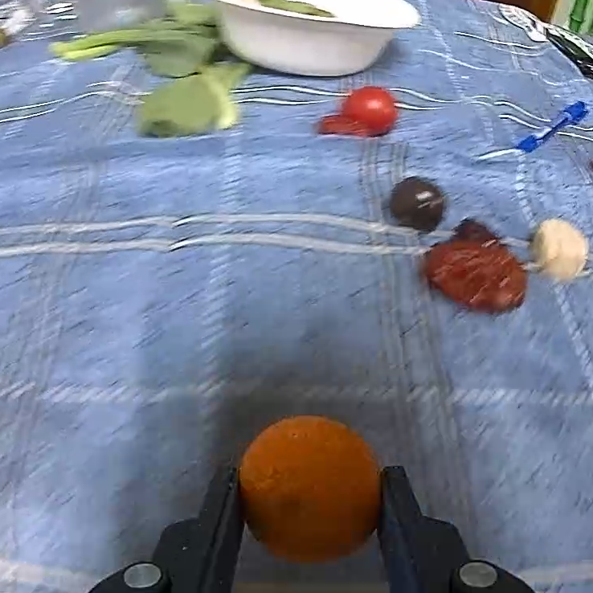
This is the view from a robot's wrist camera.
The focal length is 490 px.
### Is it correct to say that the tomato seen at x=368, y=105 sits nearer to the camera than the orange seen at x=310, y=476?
no

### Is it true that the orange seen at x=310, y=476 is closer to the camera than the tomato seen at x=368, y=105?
yes

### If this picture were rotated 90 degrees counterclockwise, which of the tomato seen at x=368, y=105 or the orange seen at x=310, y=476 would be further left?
the tomato

